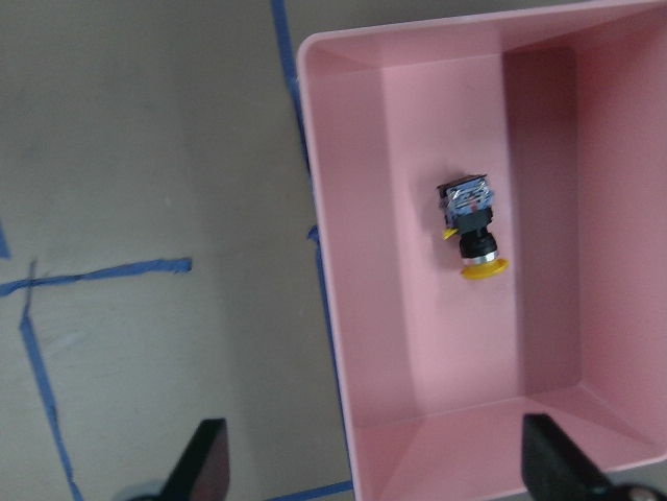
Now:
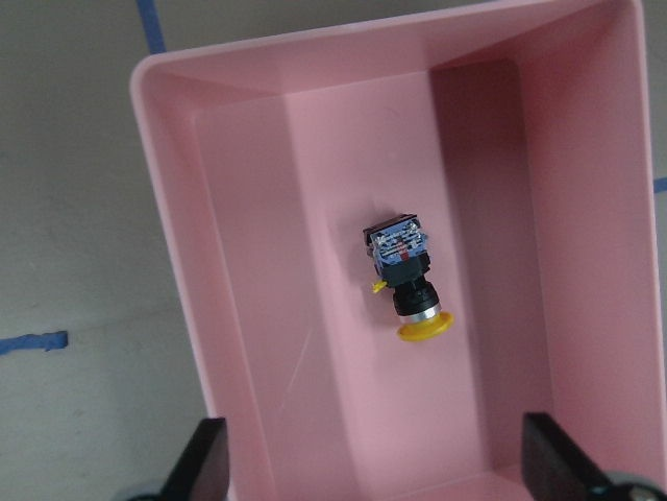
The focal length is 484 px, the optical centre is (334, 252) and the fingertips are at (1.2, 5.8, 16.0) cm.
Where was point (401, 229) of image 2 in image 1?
[473, 185]
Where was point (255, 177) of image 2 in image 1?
[354, 137]
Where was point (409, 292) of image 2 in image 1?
[475, 239]
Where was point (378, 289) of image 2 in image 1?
[448, 236]
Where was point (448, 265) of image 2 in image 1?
[505, 219]
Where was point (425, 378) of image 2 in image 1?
[477, 313]
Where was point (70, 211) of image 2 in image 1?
[200, 158]
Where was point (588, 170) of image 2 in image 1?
[630, 146]
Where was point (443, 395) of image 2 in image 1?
[491, 328]
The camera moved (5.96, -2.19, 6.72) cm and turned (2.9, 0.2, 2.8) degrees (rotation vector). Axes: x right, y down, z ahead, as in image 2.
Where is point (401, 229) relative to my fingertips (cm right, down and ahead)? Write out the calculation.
Same point in image 1: (473, 185)
Lens distortion: small
Corrected for the turn = (473, 185) rotated by (-2.9, -0.2, -2.8) degrees = (468, 203)
Disparity in x = 468 − 401 = 67 px
Pixels from centre = 468 − 334 = 134 px
Depth = (focal length × move right − pixels from centre × move ahead) / disparity = (484 × 5.96 − 134 × 6.72) / 67 = (2884.64 − 900.48) / 67 = 1984.16 / 67 = 29.6 cm
Right of the camera = (x − centre x) × depth / focal length = (401 − 334) × 29.6 / 484 = 4.1 cm
Down from the camera = (y − centre y) × depth / focal length = (229 − 252) × 29.6 / 484 = -1.4 cm
From the fingertips = (right, down, depth) − fingertips = (4.1, -1.4, 29.6) − (1.2, 5.8, 16.0) = (2.9, -7.2, 13.6) cm
Between the fingers? no
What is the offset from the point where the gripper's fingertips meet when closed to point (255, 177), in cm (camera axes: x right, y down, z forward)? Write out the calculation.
Same point in image 1: (354, 137)
Lens distortion: small
Corrected for the turn = (354, 137) rotated by (-2.9, -0.2, -2.8) degrees = (347, 162)
Disparity in x = 347 − 255 = 92 px
Pixels from centre = 347 − 334 = 13 px
Depth = (focal length × move right − pixels from centre × move ahead) / disparity = (484 × 5.96 − 13 × 6.72) / 92 = (2884.64 − 87.36) / 92 = 2797.28 / 92 = 30.4 cm
Right of the camera = (x − centre x) × depth / focal length = (255 − 334) × 30.4 / 484 = -5.0 cm
Down from the camera = (y − centre y) × depth / focal length = (177 − 252) × 30.4 / 484 = -4.7 cm
From the fingertips = (right, down, depth) − fingertips = (-5.0, -4.7, 30.4) − (1.2, 5.8, 16.0) = (-6.2, -10.5, 14.4) cm
Between the fingers? no
